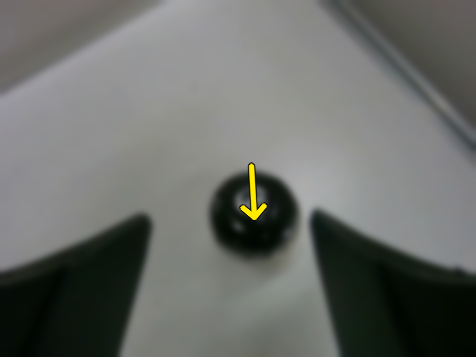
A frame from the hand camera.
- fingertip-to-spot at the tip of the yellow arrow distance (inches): 1.2
